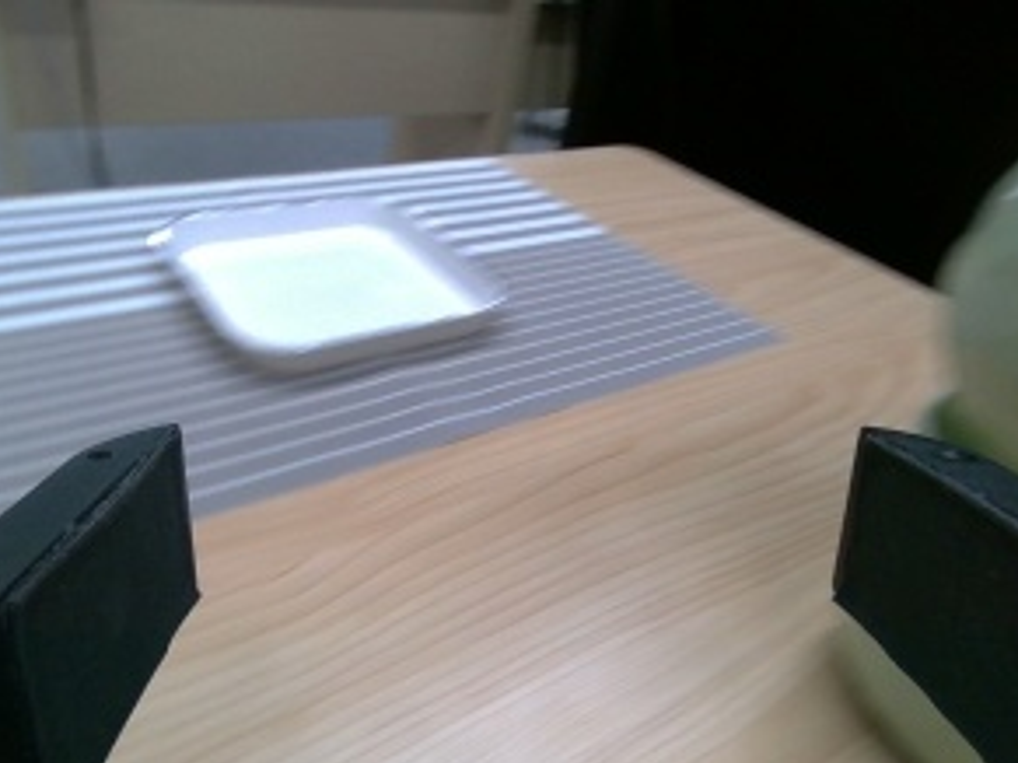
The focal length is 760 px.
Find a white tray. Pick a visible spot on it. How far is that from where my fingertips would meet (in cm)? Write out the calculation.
Where the fingertips would meet: at (512, 470), depth ~ 11.4 cm
White tray: at (327, 288), depth ~ 41.4 cm
Forward = object depth - fingertip depth = 41.4 - 11.4 = 30.0 cm
Right of the fingertips ~ -7.6 cm
Down from the fingertips ~ -7.9 cm
Straight-line distance = sqrt(forward**2 + right**2 + down**2) = sqrt(30.0**2 + (-7.6)**2 + (-7.9)**2) = 31.9 cm
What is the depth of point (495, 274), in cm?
45.9
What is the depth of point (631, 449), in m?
0.340
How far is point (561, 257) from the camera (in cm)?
49.4
